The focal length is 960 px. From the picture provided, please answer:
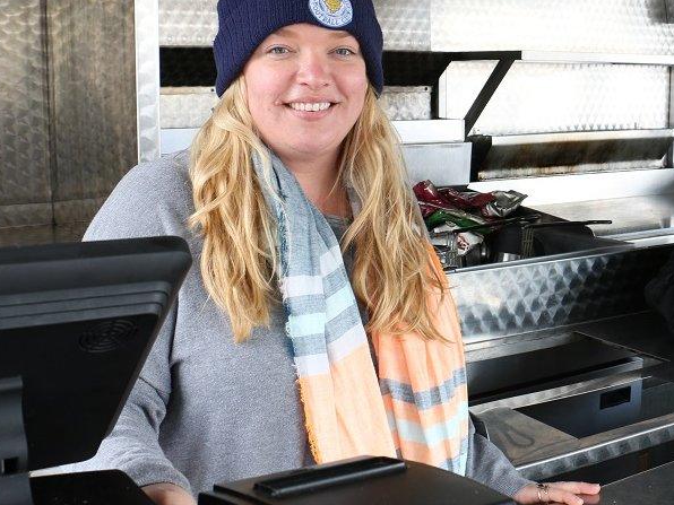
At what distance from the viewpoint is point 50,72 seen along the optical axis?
3.33m

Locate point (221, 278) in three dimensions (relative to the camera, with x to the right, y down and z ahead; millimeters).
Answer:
(-167, 38, 1421)

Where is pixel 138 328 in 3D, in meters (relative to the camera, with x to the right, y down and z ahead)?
(-0.12, 0.05, 0.59)

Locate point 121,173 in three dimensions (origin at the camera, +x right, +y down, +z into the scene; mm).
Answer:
(-571, -211, 2624)

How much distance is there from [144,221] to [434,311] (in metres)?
0.52

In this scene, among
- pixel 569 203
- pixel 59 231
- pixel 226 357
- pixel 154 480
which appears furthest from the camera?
pixel 569 203

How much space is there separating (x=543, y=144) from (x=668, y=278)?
1.74 m

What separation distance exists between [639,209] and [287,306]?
307 centimetres

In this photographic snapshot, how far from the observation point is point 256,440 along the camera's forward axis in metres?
1.46

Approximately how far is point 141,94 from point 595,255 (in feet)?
4.37

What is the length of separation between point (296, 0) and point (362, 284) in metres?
0.47

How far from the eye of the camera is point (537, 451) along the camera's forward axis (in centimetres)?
188

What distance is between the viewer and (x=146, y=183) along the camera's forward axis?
4.89 feet

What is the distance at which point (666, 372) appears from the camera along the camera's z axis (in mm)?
2363

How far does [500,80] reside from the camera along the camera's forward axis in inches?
145

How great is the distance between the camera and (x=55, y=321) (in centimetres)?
56

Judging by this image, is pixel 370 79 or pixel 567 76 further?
pixel 567 76

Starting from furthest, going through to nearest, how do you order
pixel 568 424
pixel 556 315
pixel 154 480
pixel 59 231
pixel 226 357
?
pixel 59 231 > pixel 556 315 > pixel 568 424 > pixel 226 357 > pixel 154 480

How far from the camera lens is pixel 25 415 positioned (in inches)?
24.5

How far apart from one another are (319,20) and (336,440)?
2.08 feet

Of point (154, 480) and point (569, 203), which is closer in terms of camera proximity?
point (154, 480)

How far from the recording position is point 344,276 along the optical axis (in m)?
1.55
